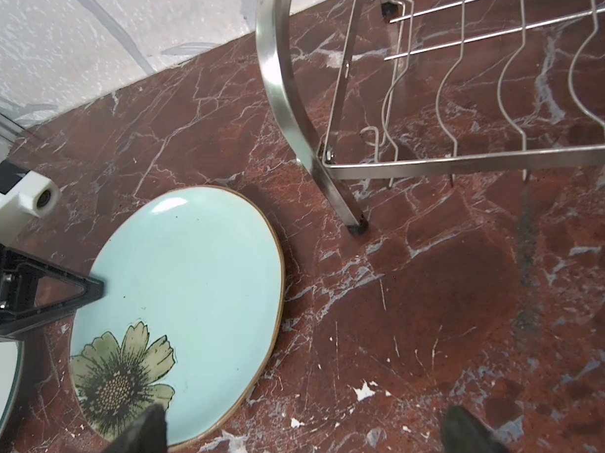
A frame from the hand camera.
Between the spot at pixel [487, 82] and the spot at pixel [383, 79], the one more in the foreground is the spot at pixel [487, 82].
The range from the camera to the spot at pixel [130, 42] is 51.7 cm.
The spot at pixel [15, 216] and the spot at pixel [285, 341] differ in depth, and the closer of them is the spot at pixel [285, 341].
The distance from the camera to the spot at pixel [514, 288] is 19.7 cm.
